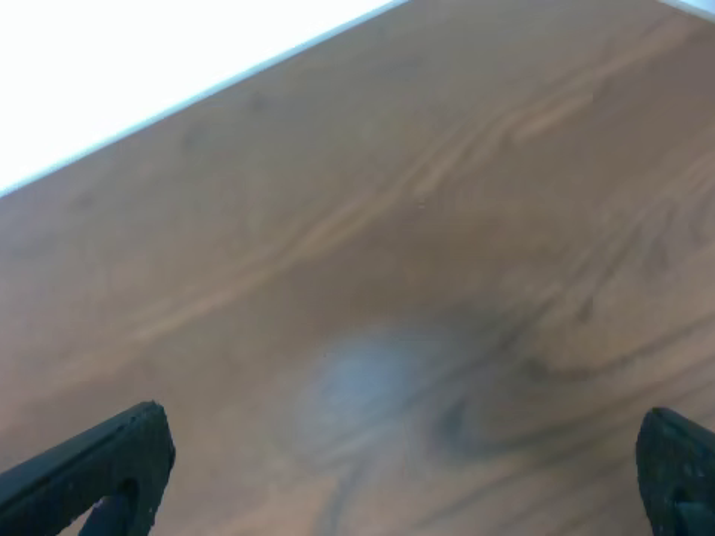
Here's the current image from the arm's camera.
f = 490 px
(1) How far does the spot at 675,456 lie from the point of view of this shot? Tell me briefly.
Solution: Estimated at 7.8 centimetres.
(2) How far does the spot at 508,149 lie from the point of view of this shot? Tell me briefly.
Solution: Estimated at 44.3 centimetres.
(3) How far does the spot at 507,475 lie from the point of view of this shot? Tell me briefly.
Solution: Estimated at 28.1 centimetres.
